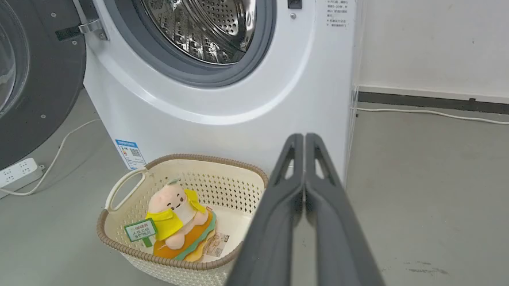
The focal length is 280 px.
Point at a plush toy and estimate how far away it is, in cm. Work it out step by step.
Position in the image: (185, 221)
Edge pixels: (147, 212), (214, 227)
Size in the image = sqrt((214 - 147)^2 + (227 - 212)^2) = 69 px
Actual size ≈ 14.0 cm
Depth = focal length * actual size / size in the image = 280 * 14.0 / 69 = 56.8 cm
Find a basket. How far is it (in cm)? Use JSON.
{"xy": [228, 181], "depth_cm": 65.1}
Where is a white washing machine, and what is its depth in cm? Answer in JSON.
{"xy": [195, 65], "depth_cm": 58.1}
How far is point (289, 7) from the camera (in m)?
0.439
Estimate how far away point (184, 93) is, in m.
0.596
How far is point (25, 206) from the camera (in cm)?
74.6
